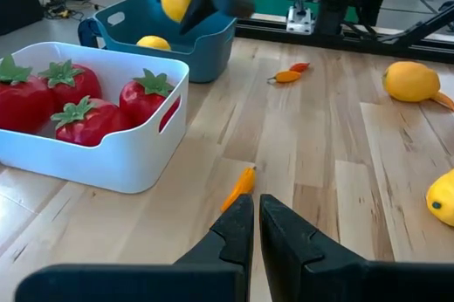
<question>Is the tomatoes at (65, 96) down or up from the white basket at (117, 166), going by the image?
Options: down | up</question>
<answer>up</answer>
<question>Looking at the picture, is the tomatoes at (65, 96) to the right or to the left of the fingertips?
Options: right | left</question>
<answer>left</answer>
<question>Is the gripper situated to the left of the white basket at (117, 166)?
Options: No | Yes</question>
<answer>No</answer>
